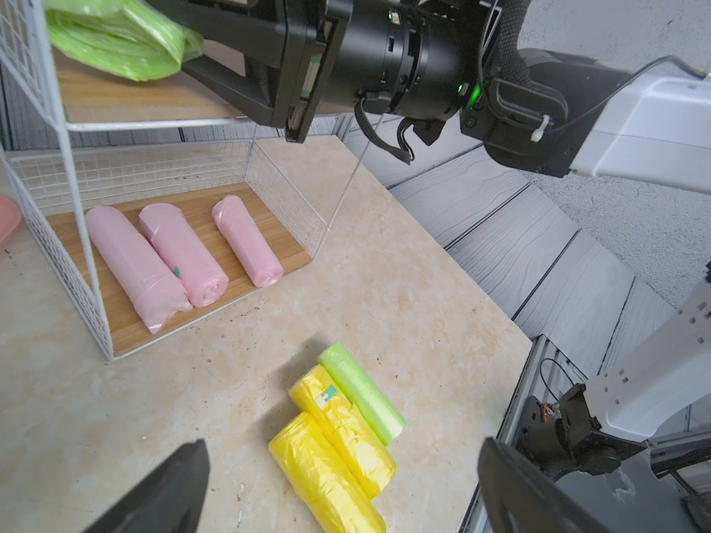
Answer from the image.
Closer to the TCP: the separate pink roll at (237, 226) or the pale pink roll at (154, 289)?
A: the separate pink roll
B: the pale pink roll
B
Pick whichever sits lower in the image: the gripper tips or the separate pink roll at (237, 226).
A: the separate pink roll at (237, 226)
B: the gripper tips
B
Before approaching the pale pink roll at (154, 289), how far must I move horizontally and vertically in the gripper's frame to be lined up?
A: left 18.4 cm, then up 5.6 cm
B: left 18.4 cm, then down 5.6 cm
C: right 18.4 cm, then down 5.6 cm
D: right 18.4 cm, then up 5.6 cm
B
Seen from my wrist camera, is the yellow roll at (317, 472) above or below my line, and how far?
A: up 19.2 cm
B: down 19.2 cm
B
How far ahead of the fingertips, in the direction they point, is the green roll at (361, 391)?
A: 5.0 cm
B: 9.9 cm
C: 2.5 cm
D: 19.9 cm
D
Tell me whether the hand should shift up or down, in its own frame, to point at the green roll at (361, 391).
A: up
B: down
B
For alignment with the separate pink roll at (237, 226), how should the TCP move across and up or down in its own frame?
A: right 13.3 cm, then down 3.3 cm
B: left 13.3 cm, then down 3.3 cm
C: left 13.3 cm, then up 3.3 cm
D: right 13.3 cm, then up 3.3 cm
B
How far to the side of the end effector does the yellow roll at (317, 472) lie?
Left 1.7 cm.
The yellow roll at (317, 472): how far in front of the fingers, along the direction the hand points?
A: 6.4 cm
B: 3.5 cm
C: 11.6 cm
C
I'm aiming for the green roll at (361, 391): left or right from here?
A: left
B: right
B
